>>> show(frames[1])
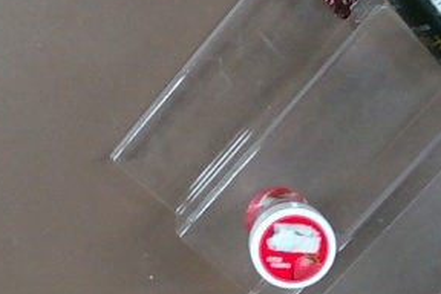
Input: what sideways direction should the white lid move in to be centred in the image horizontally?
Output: left
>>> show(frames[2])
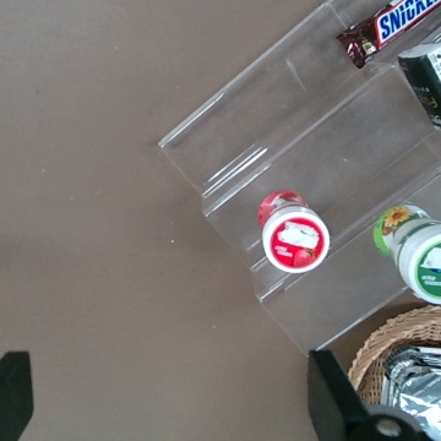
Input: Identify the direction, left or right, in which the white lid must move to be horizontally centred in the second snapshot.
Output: left
